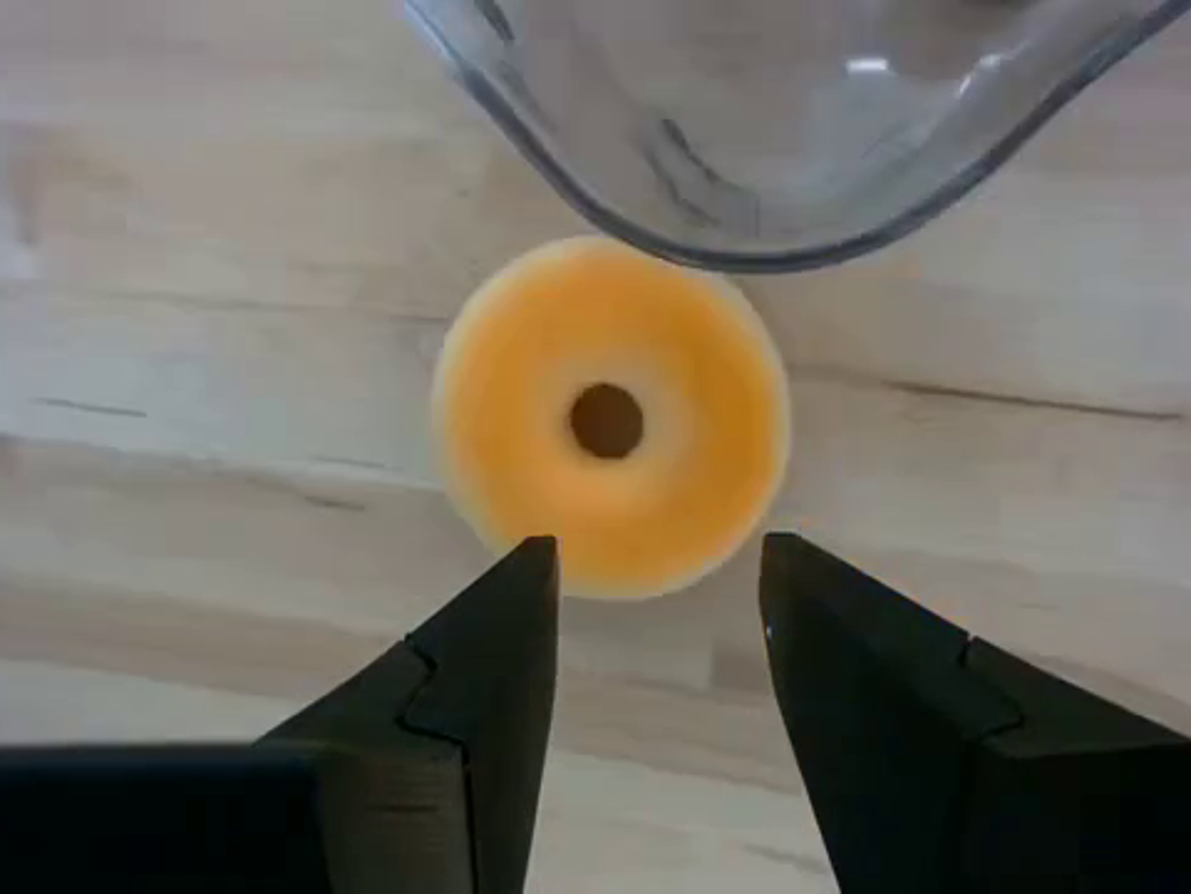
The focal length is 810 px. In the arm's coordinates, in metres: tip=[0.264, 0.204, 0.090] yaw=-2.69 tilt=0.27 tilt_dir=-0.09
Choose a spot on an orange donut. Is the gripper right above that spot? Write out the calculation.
Orange donut: at (611, 401)
Going straight down, the gripper lands at: (723, 462)
Error right in the picture ≈ -0.025 m
Error up in the picture ≈ 0.012 m
Picture right, in the arm's axes = (cos(yaw), sin(yaw)) = (cos(-2.69), sin(-2.69)) = (-0.900, -0.436)
Picture up, in the arm's axes = (-sin(yaw), cos(yaw)) = (0.436, -0.900)
Move = error right · picture right + error up · picture up = -0.025 · (-0.900, -0.436) + 0.012 · (0.436, -0.900) = (0.028, 0.000) m
Target = tip + move = (0.264, 0.204) + (0.028, 0.000) = (0.292, 0.204) m
Distance to move = √(0.028² + 0.000²) = 0.028 m
Lined up (within 0.02 m)? 0.028 ≥ 0.02, so no
